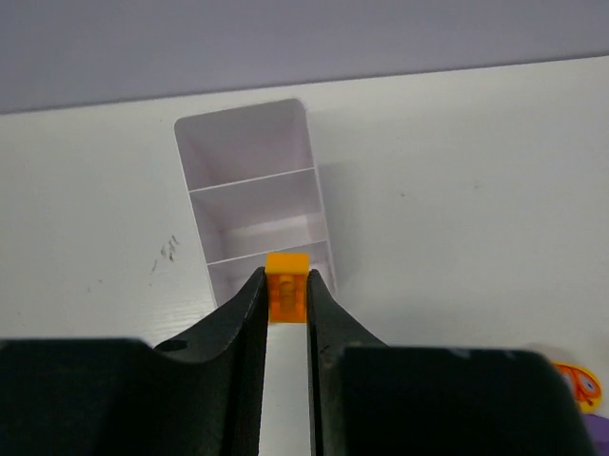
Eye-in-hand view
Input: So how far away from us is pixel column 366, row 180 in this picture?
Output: The camera is separated from pixel column 366, row 180 by 39.6 cm.
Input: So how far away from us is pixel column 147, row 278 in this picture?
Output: The camera is separated from pixel column 147, row 278 by 36.3 cm.
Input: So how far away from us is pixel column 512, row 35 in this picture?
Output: The camera is separated from pixel column 512, row 35 by 39.6 cm.
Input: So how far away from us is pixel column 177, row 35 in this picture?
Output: The camera is separated from pixel column 177, row 35 by 33.5 cm.
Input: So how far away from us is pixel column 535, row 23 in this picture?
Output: The camera is separated from pixel column 535, row 23 by 38.1 cm.
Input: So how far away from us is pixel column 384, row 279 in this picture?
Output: The camera is separated from pixel column 384, row 279 by 37.0 cm.
